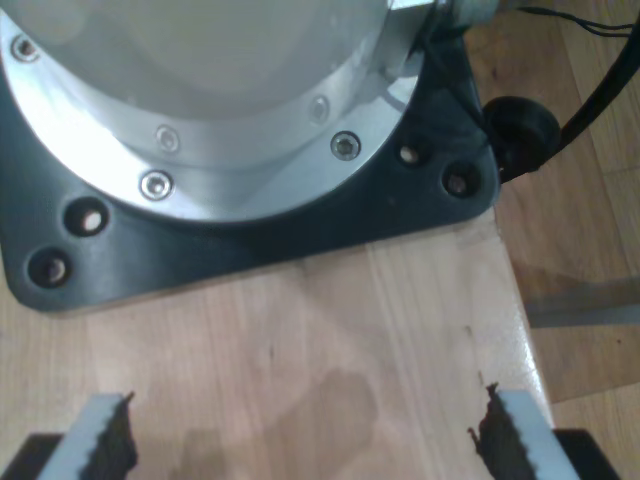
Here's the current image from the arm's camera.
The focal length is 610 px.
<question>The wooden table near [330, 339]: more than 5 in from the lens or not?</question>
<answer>Yes</answer>
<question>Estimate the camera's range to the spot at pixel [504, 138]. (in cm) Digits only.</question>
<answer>19.7</answer>
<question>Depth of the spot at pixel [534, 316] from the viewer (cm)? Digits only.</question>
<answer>99.8</answer>
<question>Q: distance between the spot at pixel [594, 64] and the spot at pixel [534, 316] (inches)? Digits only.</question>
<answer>18.3</answer>
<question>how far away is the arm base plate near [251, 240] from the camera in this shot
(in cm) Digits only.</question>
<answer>16.7</answer>
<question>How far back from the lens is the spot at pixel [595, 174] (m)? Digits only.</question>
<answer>1.048</answer>
